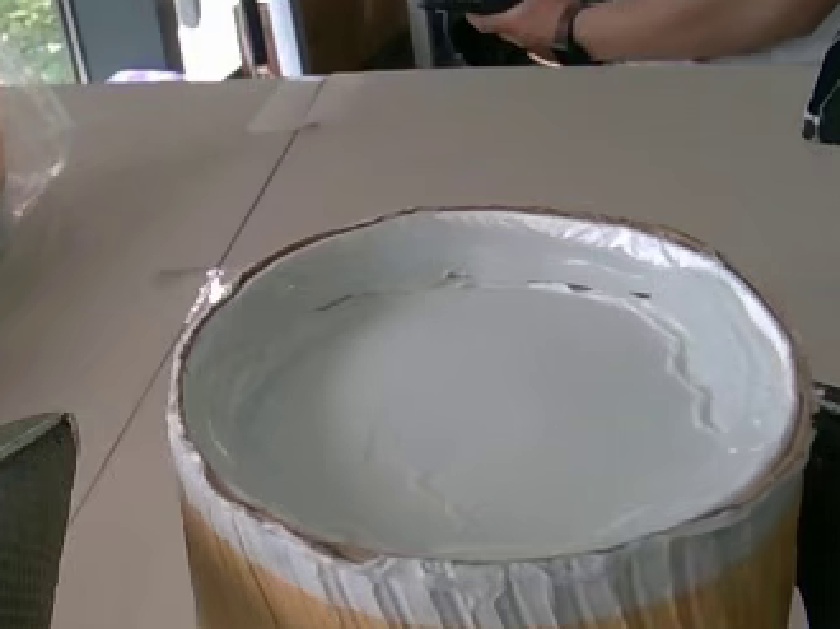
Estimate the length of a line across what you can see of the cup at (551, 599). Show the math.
True size ≈ 4.7 cm
Edge pixels: (197, 599), (787, 599)
Size in pixels = 787 − 197 = 590 px
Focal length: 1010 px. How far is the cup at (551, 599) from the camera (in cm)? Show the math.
Distance = focal length × true size / size in pixels = 1010 × 4.7 / 590 = 8.0 cm
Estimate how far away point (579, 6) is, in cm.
101.1
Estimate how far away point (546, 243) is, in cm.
10.7
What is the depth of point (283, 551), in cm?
7.3
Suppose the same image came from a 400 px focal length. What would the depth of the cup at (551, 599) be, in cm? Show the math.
Distance = focal length × true size / size in pixels = 400 × 4.7 / 590 = 3.2 cm
